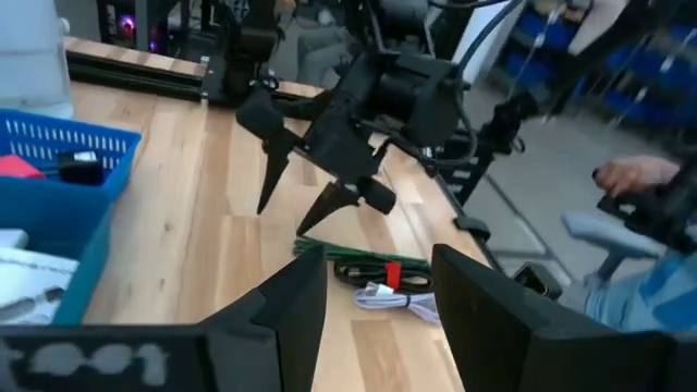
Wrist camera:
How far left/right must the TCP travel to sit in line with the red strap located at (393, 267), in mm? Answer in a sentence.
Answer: I need to move sideways to line up with the red strap located at (393, 267), and the move is 38 mm right.
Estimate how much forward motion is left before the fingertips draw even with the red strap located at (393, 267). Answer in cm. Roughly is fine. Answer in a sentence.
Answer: Looking down the gripper's axis, the fingertips are behind the red strap located at (393, 267) by 26 cm.
